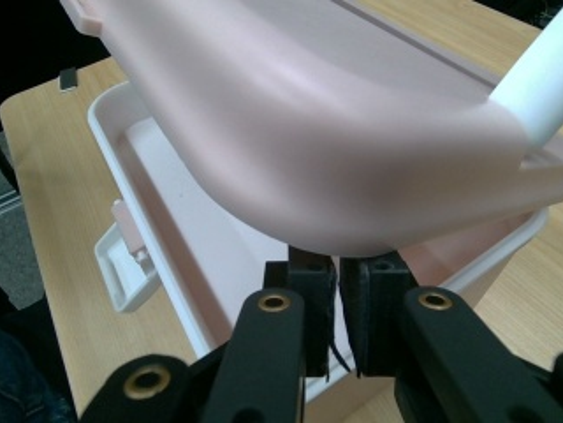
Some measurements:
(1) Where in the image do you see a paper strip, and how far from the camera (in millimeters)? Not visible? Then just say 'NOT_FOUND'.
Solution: NOT_FOUND
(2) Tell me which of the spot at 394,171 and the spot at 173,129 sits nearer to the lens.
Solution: The spot at 394,171.
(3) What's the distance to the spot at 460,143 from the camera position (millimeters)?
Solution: ~75 millimeters.
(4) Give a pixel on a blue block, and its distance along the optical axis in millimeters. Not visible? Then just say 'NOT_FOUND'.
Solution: NOT_FOUND
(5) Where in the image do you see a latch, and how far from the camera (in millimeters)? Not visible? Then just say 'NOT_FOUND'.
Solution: 124,265, 195 millimeters
